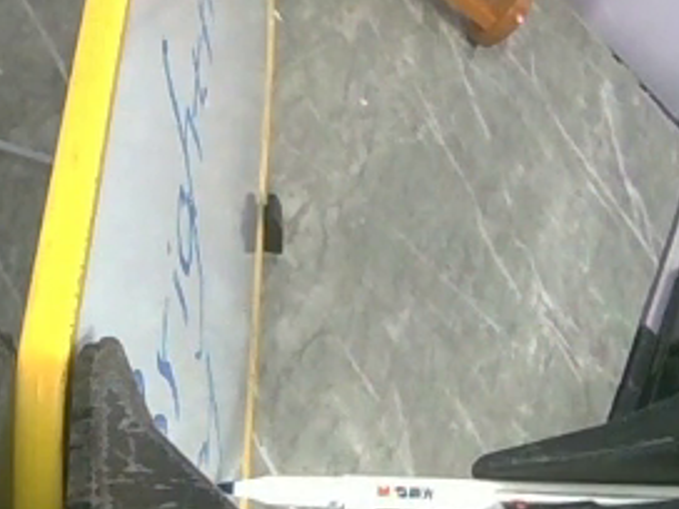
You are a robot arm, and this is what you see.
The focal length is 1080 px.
Question: the camera and the spot at (335,58) less than 93 centimeters apart? Answer yes or no.
Answer: yes

Question: Depth estimate for the spot at (410,11), please. Round it.
Answer: 67 centimeters

Question: Measure how far the spot at (567,280) and the spot at (213,76) are from each other. Round it.
Answer: 41 centimeters

Question: is the spot at (213,76) further away than 50 centimeters from cam
Answer yes or no.
Answer: no

Question: Compute the depth of the spot at (91,91) in camera coordinates. Round it.
Answer: 15 centimeters

Question: Which has more distance from the camera: the spot at (455,358) or the spot at (567,280)?
Answer: the spot at (567,280)

Question: Report the point-to-point distance between the spot at (495,215) and the spot at (455,358). Round it.
Answer: 11 centimeters

